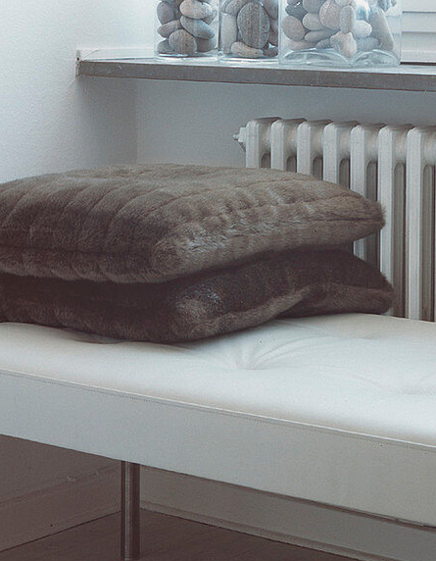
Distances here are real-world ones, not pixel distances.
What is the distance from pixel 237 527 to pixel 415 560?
331mm

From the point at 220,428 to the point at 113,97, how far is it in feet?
3.34

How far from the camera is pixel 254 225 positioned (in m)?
1.61

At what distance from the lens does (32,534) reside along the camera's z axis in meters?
2.15

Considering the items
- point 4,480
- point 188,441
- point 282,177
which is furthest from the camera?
point 4,480

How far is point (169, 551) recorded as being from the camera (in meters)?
2.10

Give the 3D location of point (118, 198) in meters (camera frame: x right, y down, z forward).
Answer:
(-0.12, -0.10, 1.59)

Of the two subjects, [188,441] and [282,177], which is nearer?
[188,441]

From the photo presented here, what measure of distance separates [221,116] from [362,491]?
41.6 inches

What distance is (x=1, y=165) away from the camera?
204cm

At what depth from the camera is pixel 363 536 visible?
206 centimetres

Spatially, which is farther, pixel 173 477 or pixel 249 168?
pixel 173 477

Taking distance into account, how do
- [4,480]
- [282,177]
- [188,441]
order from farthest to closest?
[4,480] → [282,177] → [188,441]

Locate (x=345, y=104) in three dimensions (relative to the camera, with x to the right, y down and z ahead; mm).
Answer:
(201, -278, 2048)

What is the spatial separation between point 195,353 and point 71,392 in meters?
0.17

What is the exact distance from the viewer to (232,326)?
62.9 inches

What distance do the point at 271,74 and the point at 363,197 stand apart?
244mm

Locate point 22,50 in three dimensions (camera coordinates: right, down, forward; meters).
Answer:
(-0.31, -0.36, 2.03)

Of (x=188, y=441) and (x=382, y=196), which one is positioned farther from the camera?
(x=382, y=196)

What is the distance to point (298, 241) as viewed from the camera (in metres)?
1.68

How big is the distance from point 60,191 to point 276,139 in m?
0.47

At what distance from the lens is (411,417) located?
1.26 m

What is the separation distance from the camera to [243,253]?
159 centimetres
